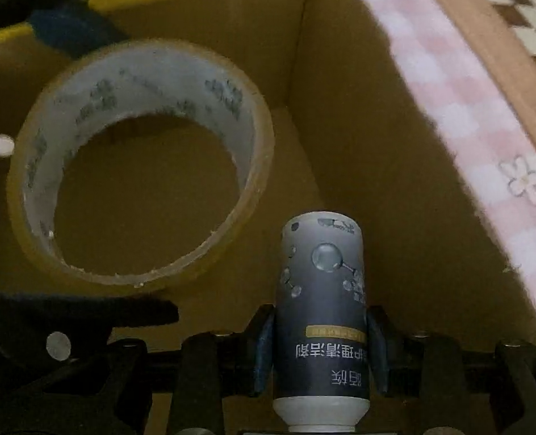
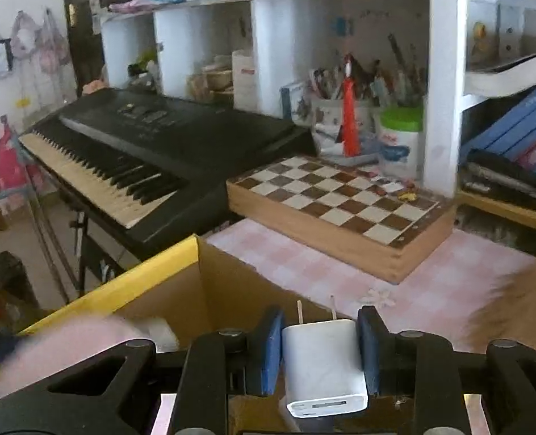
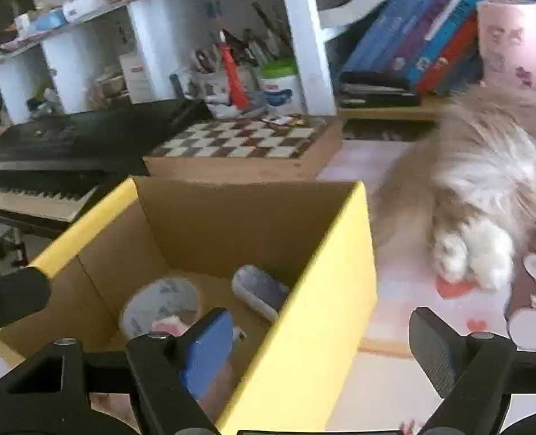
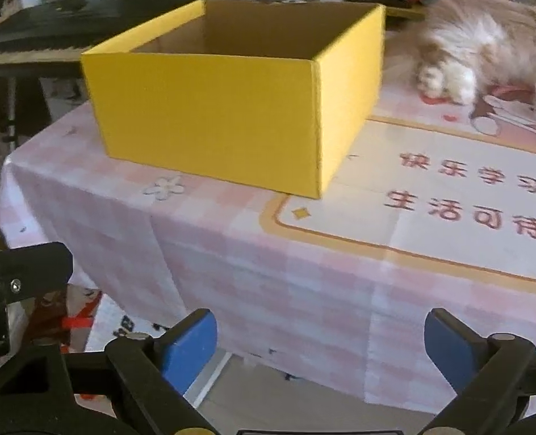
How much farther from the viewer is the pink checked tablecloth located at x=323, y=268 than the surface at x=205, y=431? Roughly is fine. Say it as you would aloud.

twenty-three centimetres

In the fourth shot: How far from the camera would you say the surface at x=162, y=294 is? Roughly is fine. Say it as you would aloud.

forty-three centimetres

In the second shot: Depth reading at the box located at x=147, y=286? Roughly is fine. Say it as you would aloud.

thirty-one centimetres

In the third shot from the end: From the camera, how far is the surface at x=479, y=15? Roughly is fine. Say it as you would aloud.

fifty-three centimetres

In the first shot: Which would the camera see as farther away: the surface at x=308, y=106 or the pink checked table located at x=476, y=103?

the pink checked table located at x=476, y=103

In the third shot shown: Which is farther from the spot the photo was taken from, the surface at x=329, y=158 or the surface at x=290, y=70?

the surface at x=290, y=70

